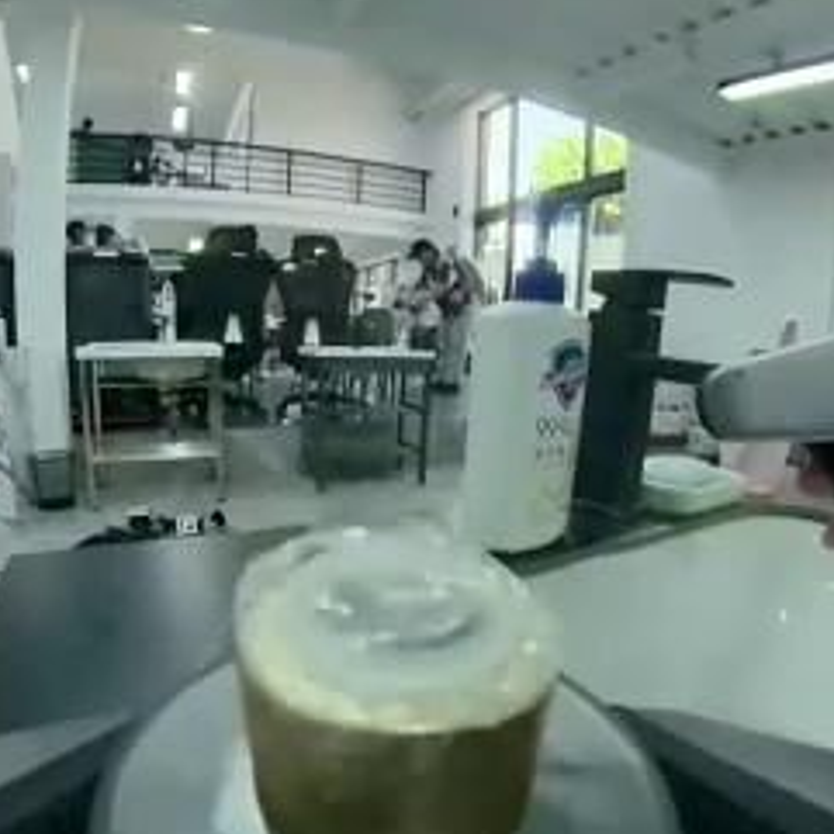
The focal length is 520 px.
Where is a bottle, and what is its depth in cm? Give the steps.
Location: (524, 406)
Edges: (467, 402), (578, 410)
Apparent size = sqrt((578 - 467)^2 + (410 - 402)^2) = 111 px
Physical size: about 6.9 cm
Distance from the camera = focal length * physical size / apparent size = 520 * 6.9 / 111 = 32.3 cm
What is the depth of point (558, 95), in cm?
353.4
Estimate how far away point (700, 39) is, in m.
2.64
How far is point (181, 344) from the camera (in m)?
2.72
